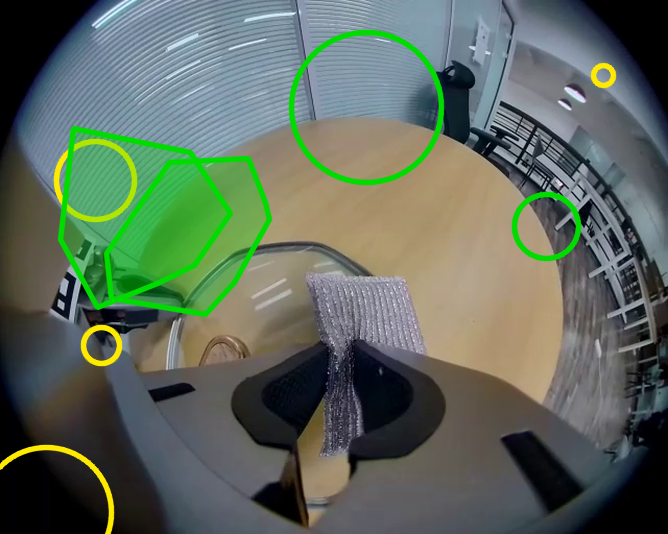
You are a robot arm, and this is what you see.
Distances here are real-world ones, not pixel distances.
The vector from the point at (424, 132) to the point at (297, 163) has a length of forty-three centimetres.
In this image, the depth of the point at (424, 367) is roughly six centimetres.
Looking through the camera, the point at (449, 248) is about eighteen centimetres away.
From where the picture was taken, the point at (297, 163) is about thirty-one centimetres away.
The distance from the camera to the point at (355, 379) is nine centimetres.
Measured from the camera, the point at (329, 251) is eighteen centimetres away.
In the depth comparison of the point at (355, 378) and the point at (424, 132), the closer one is the point at (355, 378).
